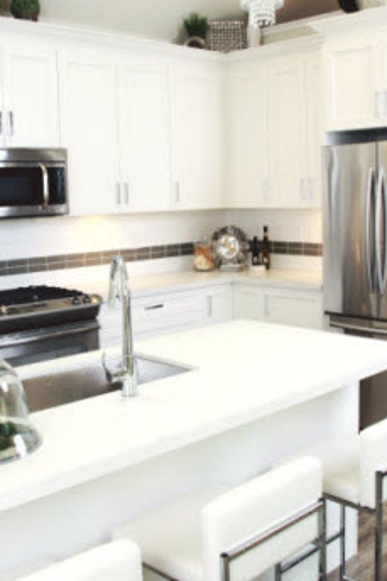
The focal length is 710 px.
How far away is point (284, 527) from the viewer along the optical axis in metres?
1.77

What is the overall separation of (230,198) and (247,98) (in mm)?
755

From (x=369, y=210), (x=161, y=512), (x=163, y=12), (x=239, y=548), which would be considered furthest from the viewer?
(x=163, y=12)

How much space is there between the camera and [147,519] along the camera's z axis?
6.60 feet

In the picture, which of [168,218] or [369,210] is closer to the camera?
[369,210]

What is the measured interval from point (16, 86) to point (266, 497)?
3.12 m

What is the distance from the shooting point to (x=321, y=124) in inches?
183

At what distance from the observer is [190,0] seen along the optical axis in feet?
16.2

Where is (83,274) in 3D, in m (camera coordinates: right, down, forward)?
(-0.76, -0.11, 4.90)

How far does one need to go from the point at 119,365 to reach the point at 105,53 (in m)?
2.89

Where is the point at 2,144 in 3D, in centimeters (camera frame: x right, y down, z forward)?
(-111, -85, 403)

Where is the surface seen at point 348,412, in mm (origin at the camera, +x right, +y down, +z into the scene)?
(619, 485, 2851)

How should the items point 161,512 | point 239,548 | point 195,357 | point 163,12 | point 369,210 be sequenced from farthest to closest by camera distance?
point 163,12 > point 369,210 > point 195,357 > point 161,512 > point 239,548

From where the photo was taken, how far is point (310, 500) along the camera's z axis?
73.4 inches

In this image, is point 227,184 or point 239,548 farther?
point 227,184

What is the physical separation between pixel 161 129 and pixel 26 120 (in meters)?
1.09

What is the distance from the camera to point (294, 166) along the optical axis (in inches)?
192

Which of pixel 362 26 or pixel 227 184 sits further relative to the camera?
pixel 227 184

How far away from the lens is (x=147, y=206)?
4861 mm

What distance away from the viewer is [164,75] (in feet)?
16.0

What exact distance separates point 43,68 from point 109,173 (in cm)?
79

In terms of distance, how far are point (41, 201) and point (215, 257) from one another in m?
1.63

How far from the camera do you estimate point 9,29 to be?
3.98 metres
